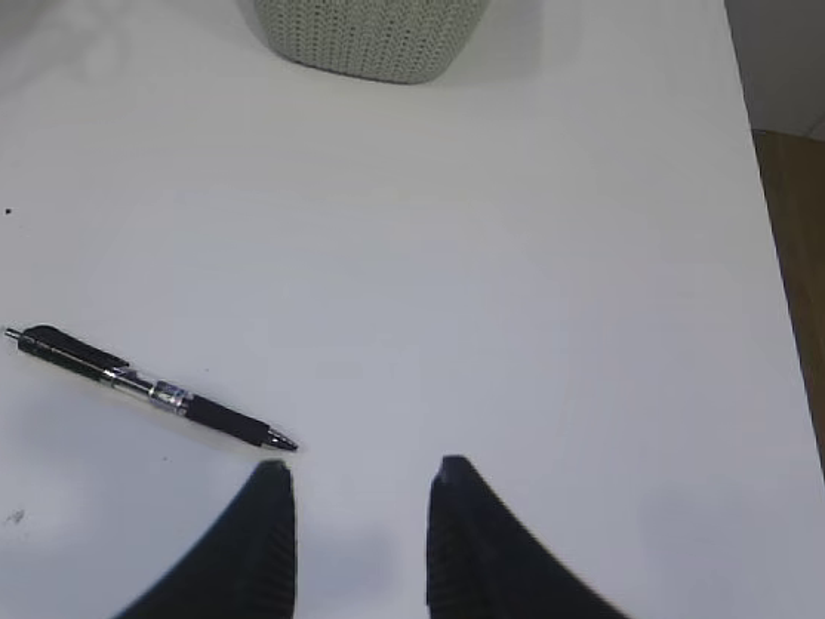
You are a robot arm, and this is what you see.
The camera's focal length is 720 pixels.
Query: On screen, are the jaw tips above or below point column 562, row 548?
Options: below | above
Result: above
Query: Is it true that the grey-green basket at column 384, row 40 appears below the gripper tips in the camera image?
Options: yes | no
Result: no
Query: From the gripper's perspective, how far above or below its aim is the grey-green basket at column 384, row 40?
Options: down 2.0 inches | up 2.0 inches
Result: up 2.0 inches
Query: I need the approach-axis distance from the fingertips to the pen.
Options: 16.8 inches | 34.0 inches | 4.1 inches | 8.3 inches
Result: 8.3 inches
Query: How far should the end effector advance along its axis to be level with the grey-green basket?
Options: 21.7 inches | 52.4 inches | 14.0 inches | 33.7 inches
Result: 14.0 inches
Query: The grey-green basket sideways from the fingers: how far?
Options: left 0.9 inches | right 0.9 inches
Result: right 0.9 inches
